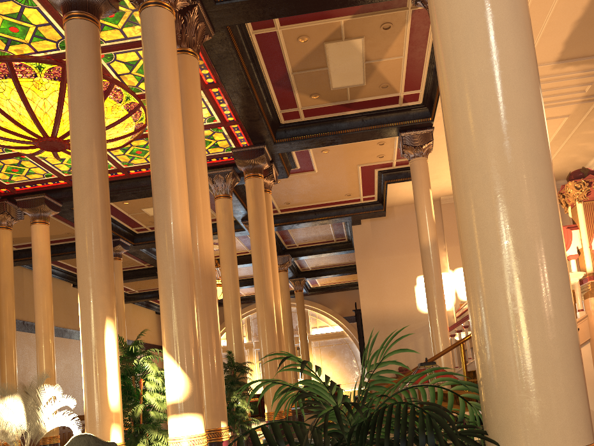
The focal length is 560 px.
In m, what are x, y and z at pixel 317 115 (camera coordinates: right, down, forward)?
(0.35, -1.92, 10.76)

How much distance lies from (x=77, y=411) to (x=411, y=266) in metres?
12.5

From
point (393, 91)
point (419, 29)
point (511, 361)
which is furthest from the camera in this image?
point (393, 91)

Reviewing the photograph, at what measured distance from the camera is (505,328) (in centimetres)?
172

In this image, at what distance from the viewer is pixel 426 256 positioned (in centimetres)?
1037

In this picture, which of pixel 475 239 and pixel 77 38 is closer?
pixel 475 239

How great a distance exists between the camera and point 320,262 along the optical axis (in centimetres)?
2194

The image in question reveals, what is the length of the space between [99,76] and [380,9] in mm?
3856

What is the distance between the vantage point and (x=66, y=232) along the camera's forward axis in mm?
15620

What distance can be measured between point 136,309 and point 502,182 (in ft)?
82.8

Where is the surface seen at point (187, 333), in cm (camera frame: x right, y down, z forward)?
(-106, 107, 539)

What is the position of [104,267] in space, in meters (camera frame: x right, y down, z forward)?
(-1.92, 0.46, 5.73)

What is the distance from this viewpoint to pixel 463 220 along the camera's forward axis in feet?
6.35

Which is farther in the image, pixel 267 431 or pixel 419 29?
pixel 419 29

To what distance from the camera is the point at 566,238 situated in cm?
605

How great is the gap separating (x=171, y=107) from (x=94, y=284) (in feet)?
6.39

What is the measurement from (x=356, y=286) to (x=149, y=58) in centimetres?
2130

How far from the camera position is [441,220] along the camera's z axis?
1625 centimetres

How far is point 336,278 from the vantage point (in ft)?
83.0

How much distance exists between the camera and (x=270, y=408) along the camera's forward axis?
9.63 metres

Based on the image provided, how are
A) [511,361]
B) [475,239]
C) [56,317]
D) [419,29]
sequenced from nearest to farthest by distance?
[511,361]
[475,239]
[419,29]
[56,317]

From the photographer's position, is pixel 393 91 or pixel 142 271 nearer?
pixel 393 91

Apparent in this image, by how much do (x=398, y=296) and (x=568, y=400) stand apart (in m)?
14.4
